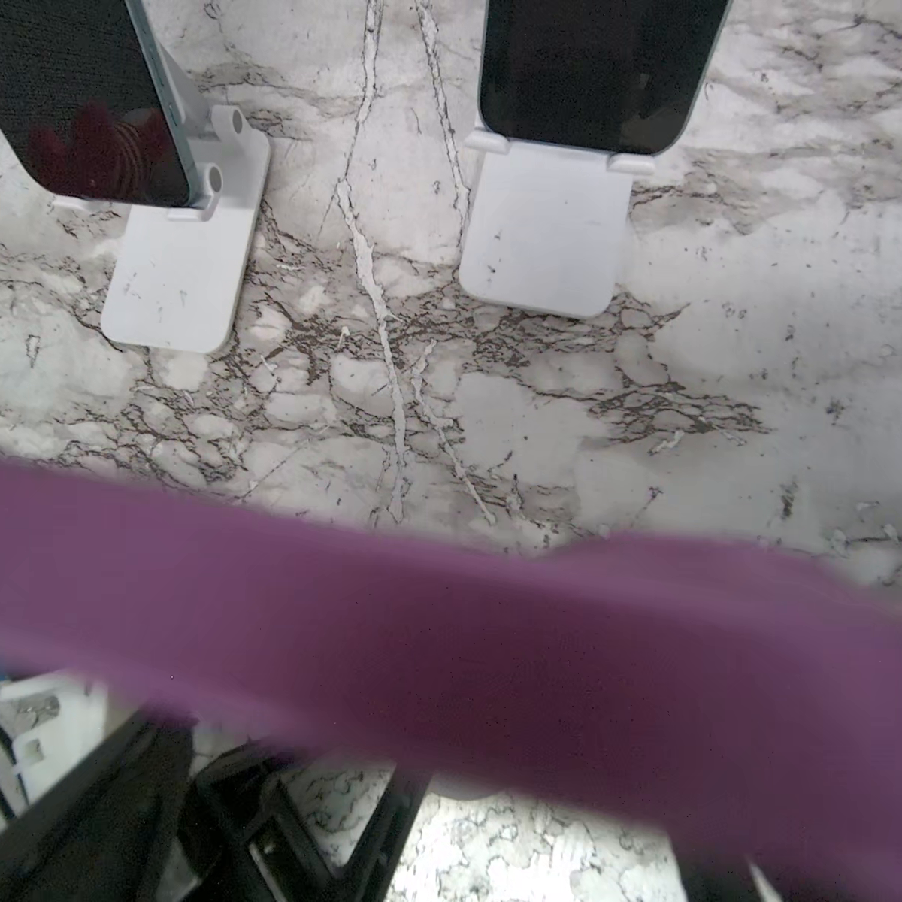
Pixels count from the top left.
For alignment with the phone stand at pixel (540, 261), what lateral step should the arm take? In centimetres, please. Right by 5.2cm.
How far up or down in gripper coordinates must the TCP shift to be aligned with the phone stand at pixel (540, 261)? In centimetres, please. Up by 5.3cm.
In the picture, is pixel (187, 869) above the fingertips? No.
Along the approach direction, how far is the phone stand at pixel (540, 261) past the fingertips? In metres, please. 0.171m.
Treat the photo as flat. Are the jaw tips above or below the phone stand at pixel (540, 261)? Below.
